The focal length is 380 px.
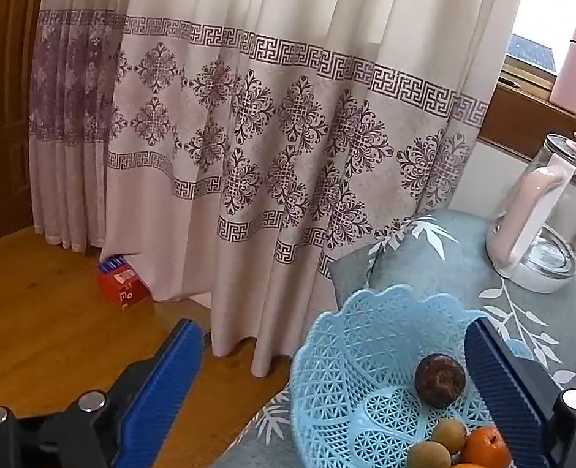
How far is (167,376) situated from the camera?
0.304 feet

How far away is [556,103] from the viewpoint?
526 millimetres

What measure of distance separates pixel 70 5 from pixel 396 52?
102.5cm

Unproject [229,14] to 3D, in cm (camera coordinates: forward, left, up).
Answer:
(76.7, 14.9, 50.7)

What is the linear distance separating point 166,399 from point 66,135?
1.293 metres

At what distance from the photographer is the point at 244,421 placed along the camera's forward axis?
953mm

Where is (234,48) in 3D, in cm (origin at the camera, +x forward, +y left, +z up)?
(80.3, 13.5, 43.1)

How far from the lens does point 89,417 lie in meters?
0.070

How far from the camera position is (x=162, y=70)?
951mm

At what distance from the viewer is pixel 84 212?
128.8cm

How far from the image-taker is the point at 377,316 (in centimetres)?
27.7

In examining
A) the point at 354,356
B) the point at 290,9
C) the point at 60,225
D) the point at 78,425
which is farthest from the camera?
the point at 60,225

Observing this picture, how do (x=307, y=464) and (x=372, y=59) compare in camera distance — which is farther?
(x=372, y=59)

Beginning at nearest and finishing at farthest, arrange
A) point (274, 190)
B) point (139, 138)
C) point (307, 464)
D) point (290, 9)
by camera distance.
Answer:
1. point (307, 464)
2. point (290, 9)
3. point (274, 190)
4. point (139, 138)

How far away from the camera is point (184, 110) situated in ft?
2.896

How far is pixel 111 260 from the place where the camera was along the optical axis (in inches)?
49.63

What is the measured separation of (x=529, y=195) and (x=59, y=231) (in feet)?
4.988

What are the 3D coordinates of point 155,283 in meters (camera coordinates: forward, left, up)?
(1.201, 0.443, -0.164)

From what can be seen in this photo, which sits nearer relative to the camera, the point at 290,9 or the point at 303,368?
the point at 303,368

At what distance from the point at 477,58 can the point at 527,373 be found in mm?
623

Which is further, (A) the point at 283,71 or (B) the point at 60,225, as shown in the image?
(B) the point at 60,225

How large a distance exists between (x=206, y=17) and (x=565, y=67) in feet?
2.514

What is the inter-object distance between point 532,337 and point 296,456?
0.290 m
